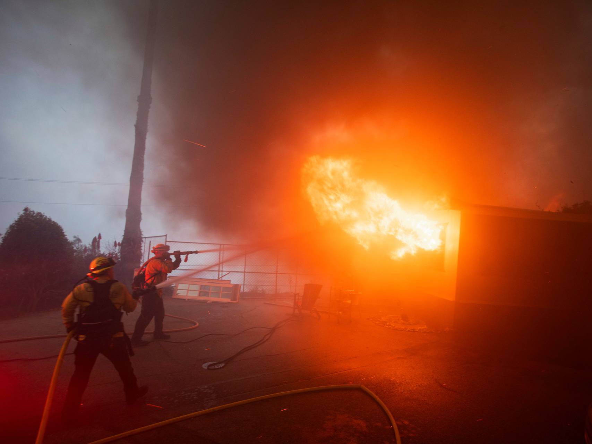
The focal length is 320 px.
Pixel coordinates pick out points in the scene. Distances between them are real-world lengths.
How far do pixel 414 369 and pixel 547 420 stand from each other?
1935 mm

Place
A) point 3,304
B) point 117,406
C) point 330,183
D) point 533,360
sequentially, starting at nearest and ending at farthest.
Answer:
1. point 117,406
2. point 533,360
3. point 3,304
4. point 330,183

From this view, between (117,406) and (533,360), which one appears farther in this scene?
(533,360)

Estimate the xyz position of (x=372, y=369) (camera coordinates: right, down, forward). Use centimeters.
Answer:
(130, 252, 541)

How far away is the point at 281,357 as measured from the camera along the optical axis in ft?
19.7

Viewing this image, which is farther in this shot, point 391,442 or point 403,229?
point 403,229

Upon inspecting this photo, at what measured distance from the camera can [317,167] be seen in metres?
14.6

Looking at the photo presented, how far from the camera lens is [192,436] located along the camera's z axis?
324 cm

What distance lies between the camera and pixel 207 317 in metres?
9.48

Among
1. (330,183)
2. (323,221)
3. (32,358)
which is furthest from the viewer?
(323,221)

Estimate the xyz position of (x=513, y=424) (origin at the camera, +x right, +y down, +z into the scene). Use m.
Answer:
(2.62, 2.43, 3.81)

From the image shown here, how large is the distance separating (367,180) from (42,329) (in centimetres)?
1080

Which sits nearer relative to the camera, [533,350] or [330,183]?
[533,350]

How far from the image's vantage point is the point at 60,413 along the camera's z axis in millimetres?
3747

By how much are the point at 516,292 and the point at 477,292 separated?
107 cm

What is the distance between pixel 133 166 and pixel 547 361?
51.2ft

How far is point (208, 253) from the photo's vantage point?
14.2 meters

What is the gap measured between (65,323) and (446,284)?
8.79m

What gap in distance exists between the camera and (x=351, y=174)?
42.0ft

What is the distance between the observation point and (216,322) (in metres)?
8.92

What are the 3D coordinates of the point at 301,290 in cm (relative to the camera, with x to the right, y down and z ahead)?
(28, 363, 1684)

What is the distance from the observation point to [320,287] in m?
9.62

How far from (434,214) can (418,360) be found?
5.31m
